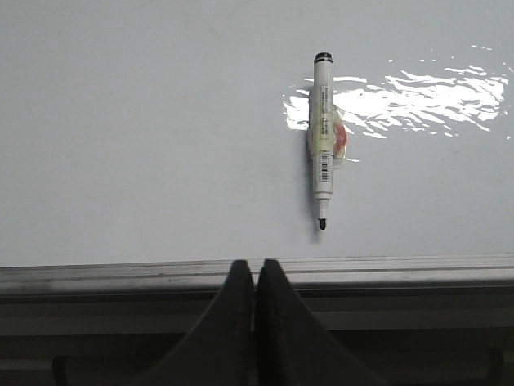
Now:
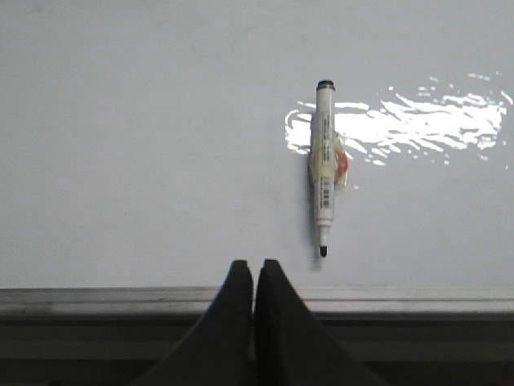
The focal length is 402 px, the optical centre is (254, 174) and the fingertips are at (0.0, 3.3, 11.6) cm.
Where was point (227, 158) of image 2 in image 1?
[224, 134]
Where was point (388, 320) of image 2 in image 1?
[388, 290]
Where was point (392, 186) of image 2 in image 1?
[392, 159]
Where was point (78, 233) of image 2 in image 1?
[74, 211]
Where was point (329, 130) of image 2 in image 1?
[327, 103]
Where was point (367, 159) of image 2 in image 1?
[366, 133]
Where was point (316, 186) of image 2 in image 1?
[314, 160]
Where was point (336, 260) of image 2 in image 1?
[335, 232]
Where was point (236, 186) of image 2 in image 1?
[233, 162]
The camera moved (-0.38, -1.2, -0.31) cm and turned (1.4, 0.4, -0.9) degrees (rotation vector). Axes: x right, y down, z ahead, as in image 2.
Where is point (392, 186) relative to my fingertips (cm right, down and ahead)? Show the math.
In image 1: (392, 159)
Lens distortion: small
With the camera's turn undone = (392, 159) rotated by (-1.4, -0.4, 0.9) degrees = (389, 171)
Parallax in y = 171 − 186 = -15 px
Pixels from centre = 171 − 174 = -3 px
Depth = (focal length × move down − pixels from centre × move ahead) / parallax = (402 × (-1.2) − (-3) × (-0.31)) / (-15) = (-482.4 − 0.93) / (-15) = -483.33 / (-15) = 32.2 cm
Right of the camera = (x − centre x) × depth / focal length = (392 − 254) × 32.2 / 402 = 11.1 cm
Down from the camera = (y − centre y) × depth / focal length = (186 − 174) × 32.2 / 402 = 1.0 cm
From the fingertips = (right, down, depth) − fingertips = (11.1, 1.0, 32.2) − (0.0, 3.3, 11.6) = (11.1, -2.3, 20.6) cm
Between the fingers? no
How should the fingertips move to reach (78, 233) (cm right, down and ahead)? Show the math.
In image 1: (74, 211)
Lens distortion: small
With the camera's turn undone = (74, 211) rotated by (-1.4, -0.4, 0.9) degrees = (70, 218)
Parallax in y = 218 − 233 = -15 px
Pixels from centre = 218 − 174 = 44 px
Depth = (focal length × move down − pixels from centre × move ahead) / parallax = (402 × (-1.2) − 44 × (-0.31)) / (-15) = (-482.4 − (-13.64)) / (-15) = -468.76 / (-15) = 31.3 cm
Right of the camera = (x − centre x) × depth / focal length = (78 − 254) × 31.3 / 402 = -13.7 cm
Down from the camera = (y − centre y) × depth / focal length = (233 − 174) × 31.3 / 402 = 4.6 cm
From the fingertips = (right, down, depth) − fingertips = (-13.7, 4.6, 31.3) − (0.0, 3.3, 11.6) = (-13.7, 1.3, 19.7) cm
Between the fingers? no
